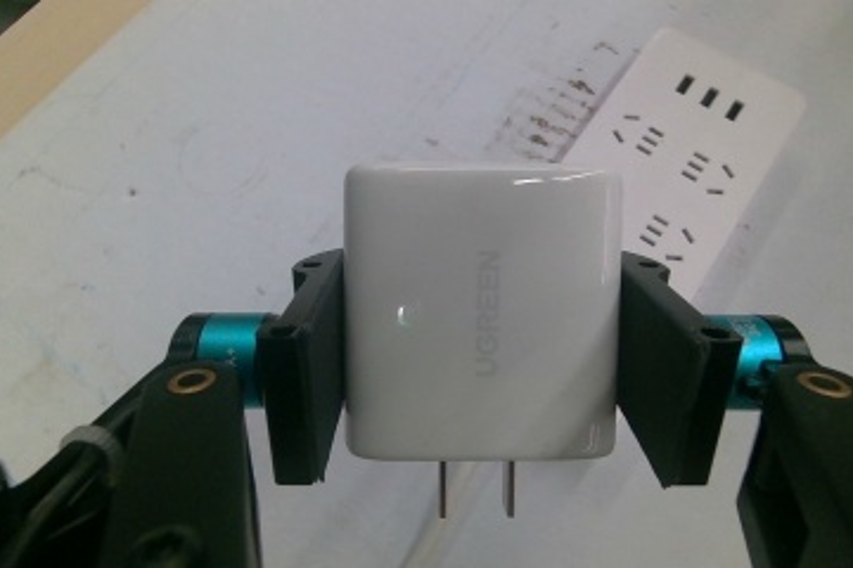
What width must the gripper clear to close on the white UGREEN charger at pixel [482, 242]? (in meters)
0.049 meters
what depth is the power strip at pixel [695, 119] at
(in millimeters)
261 millimeters
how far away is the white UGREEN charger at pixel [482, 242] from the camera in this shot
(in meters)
0.091 meters
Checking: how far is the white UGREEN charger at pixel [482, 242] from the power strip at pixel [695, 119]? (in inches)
8.8 inches
